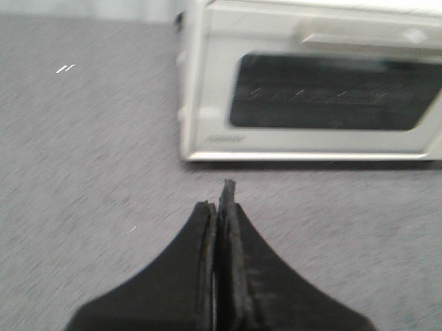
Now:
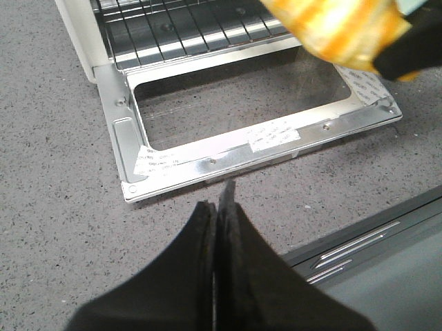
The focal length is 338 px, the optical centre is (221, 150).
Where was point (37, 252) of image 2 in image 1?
hidden
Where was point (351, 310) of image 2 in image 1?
on the gripper
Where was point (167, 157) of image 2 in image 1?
hidden
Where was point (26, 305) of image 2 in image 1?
out of view
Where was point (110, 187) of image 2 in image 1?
hidden
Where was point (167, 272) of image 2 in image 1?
on the gripper
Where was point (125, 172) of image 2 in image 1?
hidden
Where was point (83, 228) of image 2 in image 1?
hidden
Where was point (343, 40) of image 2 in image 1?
out of view
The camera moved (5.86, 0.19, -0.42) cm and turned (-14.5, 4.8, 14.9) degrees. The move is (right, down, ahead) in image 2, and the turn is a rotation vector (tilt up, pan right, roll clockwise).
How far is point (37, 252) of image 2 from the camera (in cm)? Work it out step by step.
Same point in image 1: hidden, so can't triangulate
Depth ≈ 29.7 cm
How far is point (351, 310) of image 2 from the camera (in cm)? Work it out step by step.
Same point in image 1: it moves with the camera, so can't triangulate
Depth ≈ 6.1 cm
